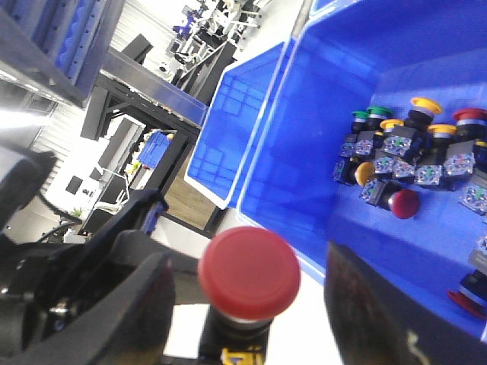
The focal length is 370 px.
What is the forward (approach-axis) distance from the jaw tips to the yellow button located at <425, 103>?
35.1cm
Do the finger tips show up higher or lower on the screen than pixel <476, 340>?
higher
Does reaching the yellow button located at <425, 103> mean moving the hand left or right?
right
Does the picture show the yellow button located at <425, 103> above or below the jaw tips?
above
